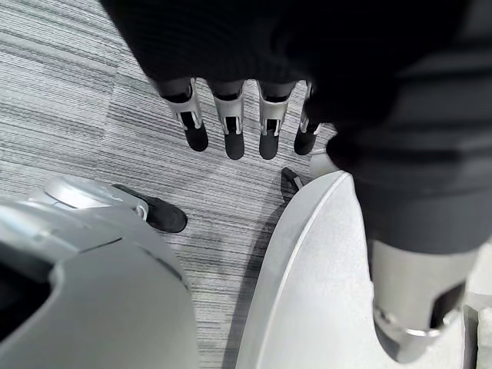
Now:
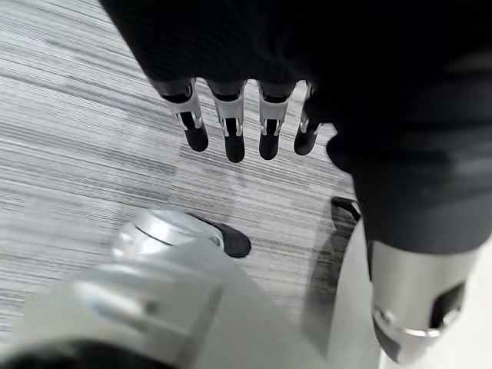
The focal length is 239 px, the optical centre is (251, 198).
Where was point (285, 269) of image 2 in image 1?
[227, 239]
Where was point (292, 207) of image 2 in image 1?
[238, 177]
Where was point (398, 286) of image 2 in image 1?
on the gripper
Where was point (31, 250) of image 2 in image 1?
out of view
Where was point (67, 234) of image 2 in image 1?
out of view
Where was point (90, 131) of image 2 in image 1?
[1, 87]
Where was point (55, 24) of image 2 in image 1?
out of view
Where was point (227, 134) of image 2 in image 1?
on the gripper
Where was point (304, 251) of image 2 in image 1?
[248, 222]
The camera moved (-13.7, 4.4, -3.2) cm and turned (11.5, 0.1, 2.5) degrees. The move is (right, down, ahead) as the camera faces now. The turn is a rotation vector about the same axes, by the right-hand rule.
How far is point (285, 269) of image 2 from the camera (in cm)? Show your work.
Match in image 1: (227, 239)
Lens distortion: small
Without the rotation = (227, 239) rotated by (-11.5, -0.1, -2.5) degrees = (228, 292)
Shift in x = 228 - 285 = -57 px
Pixels from centre = 228 - 251 = -23 px
Depth = (focal length · move right - pixels from centre · move ahead) / shift = (239 · (-13.7) - (-23) · (-3.2)) / (-57) = (-3274.3 - 73.6) / (-57) = -3347.9 / (-57) = 58.7 cm
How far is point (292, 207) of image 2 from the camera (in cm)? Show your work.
Match in image 1: (238, 177)
Lens distortion: small
Without the rotation = (238, 177) rotated by (-11.5, -0.1, -2.5) degrees = (238, 226)
Shift in x = 238 - 292 = -54 px
Pixels from centre = 238 - 251 = -13 px
Depth = (focal length · move right - pixels from centre · move ahead) / shift = (239 · (-13.7) - (-13) · (-3.2)) / (-54) = (-3274.3 - 41.6) / (-54) = -3315.9 / (-54) = 61.4 cm
